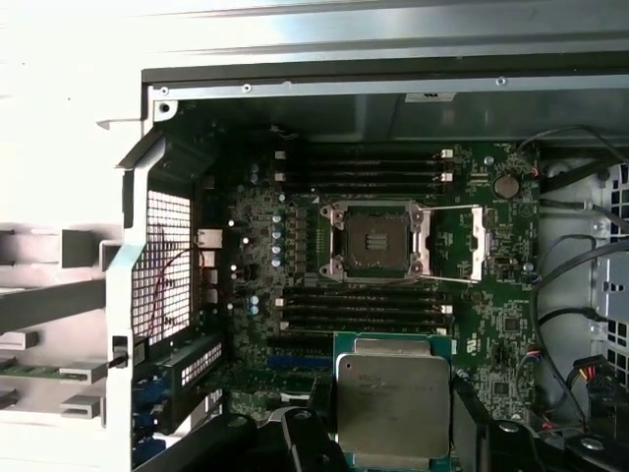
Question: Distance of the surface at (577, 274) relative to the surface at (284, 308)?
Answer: About 26.8 cm apart.

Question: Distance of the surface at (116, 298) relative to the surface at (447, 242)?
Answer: About 26.9 cm apart.

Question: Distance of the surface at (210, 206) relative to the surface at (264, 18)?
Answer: About 19.8 cm apart.

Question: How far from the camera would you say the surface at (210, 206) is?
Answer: It's roughly 36.3 cm from the lens.

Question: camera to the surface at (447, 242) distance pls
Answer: The depth is 35.0 cm.

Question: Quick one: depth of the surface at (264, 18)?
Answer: Approximately 38.6 cm.

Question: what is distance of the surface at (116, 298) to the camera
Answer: It's 23.0 cm away.

